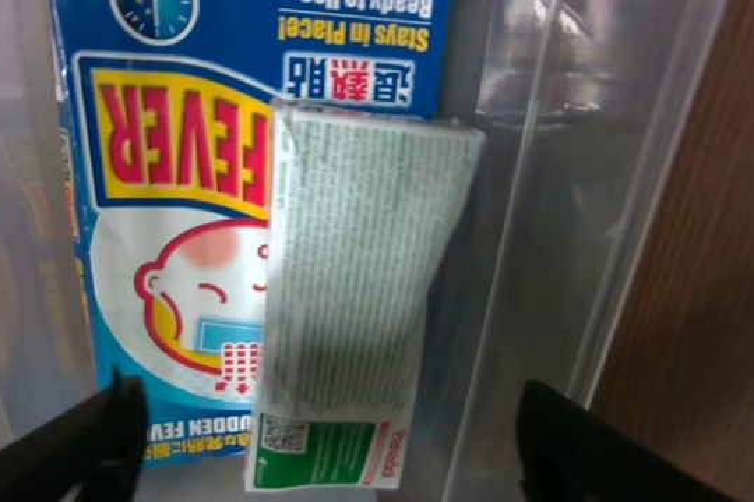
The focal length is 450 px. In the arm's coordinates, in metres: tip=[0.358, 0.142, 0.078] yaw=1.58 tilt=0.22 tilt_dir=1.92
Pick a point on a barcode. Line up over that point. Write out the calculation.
Barcode: pixel (285, 434)
Where the gripper would land: (306, 331)
Gap right in the image ≈ -0.007 m
Gap up in the image ≈ -0.035 m
Image right, in the arm's axes = (cos(yaw), sin(yaw)) = (cos(1.58), sin(1.58)) = (-0.009, 1.000)
Image up, in the arm's axes = (-sin(yaw), cos(yaw)) = (-1.000, -0.009)
Move = gap right · image right + gap up · image up = -0.007 · (-0.009, 1.000) + (-0.035) · (-1.000, -0.009) = (0.035, -0.007) m
Goal = tip + move = (0.358, 0.142) + (0.035, -0.007) = (0.393, 0.135) m
Length of the move = √(0.035² + (-0.007)²) = 0.036 m
Already lined up (within 0.02 m)? 0.036 ≥ 0.02, so no
